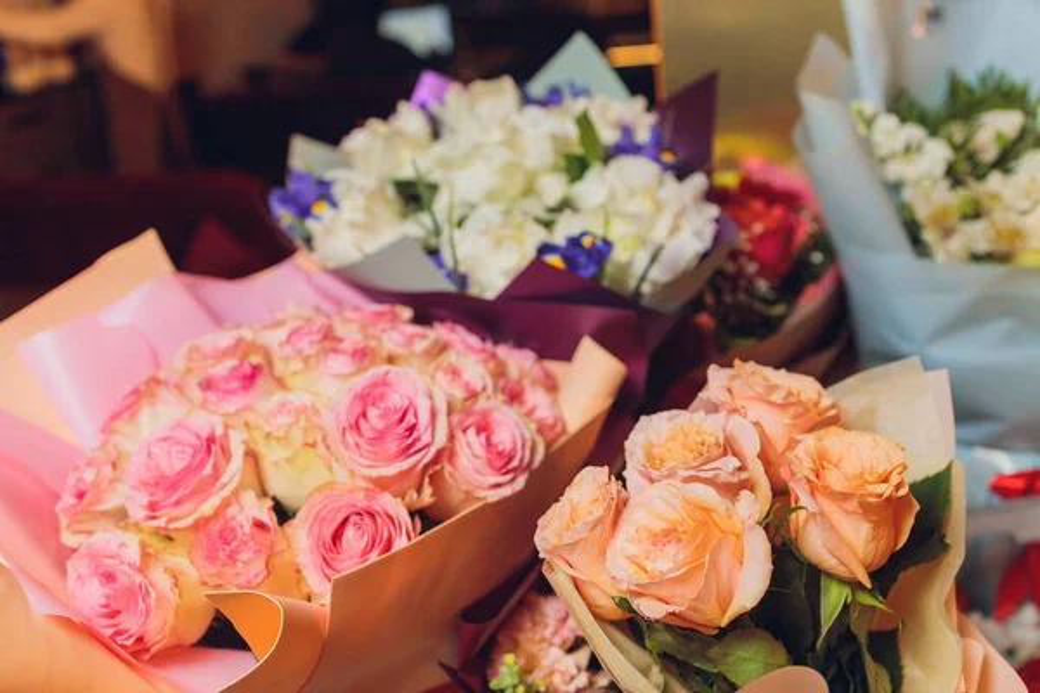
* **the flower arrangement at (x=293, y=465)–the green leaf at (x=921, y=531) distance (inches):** 14.1
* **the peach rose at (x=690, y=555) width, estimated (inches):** 3.1
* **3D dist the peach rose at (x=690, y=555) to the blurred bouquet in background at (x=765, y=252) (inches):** 22.8
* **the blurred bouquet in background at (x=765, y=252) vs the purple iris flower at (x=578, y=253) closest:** purple iris flower
